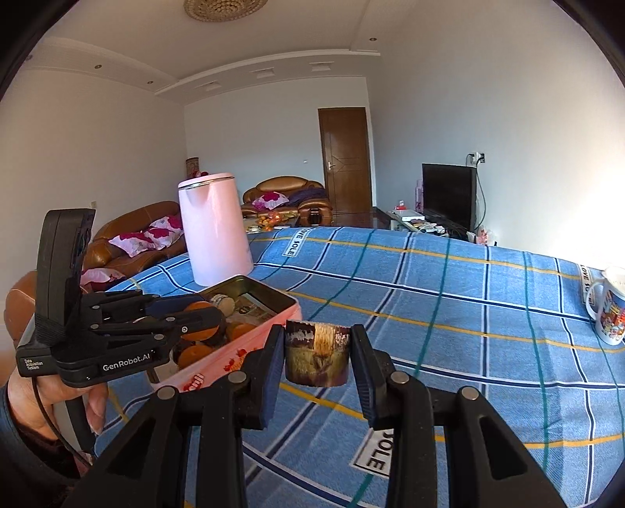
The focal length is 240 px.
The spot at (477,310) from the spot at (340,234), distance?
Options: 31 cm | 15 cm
31 cm
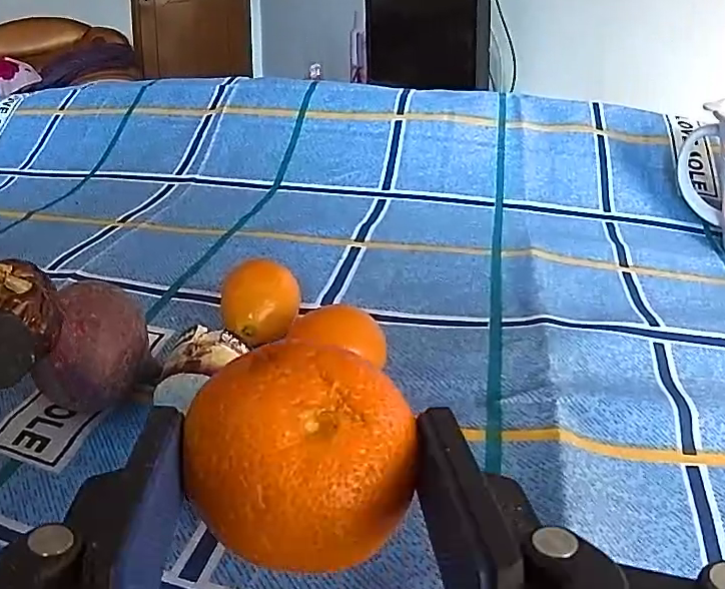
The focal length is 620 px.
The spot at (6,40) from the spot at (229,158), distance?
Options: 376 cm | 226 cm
376 cm
